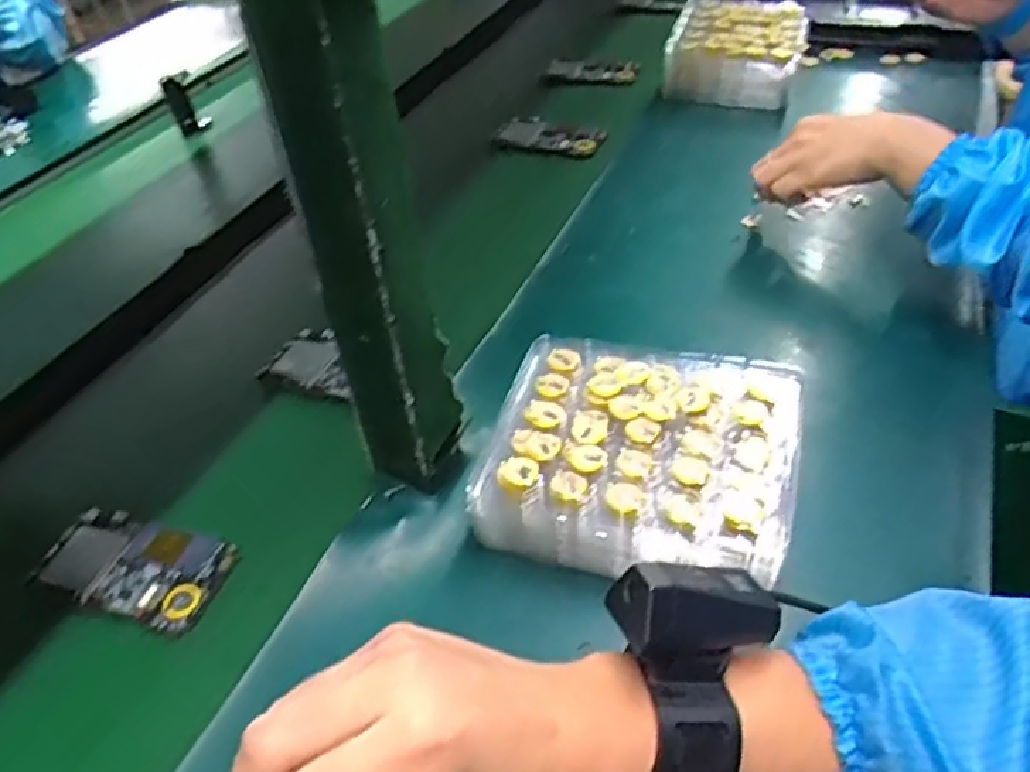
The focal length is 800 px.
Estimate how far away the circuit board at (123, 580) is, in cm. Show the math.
Endpoints: (58, 538), (217, 593)
Physical span ~ 10.6 cm
Apparent span = sqrt((217 - 58)**2 + (593 - 538)**2) = 168 px
Distance = focal length * physical span / apparent span = 800 * 10.6 / 168 = 50.5 cm
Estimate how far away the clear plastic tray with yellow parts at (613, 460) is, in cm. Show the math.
Endpoints: (472, 472), (793, 511)
Physical span ~ 20.0 cm
Apparent span = sqrt((793 - 472)**2 + (511 - 472)**2) = 323 px
Distance = focal length * physical span / apparent span = 800 * 20.0 / 323 = 49.5 cm
